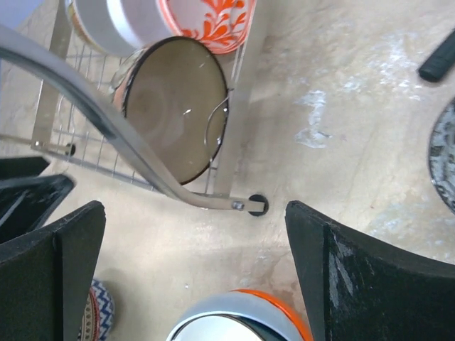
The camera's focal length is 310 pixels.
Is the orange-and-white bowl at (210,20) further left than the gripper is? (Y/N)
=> N
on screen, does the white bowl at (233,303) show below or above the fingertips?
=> below
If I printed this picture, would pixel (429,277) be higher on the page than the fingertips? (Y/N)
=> N
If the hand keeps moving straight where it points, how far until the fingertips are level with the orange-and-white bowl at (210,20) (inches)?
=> 9.8 in
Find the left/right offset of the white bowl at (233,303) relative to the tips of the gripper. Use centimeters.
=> 2.8 cm right
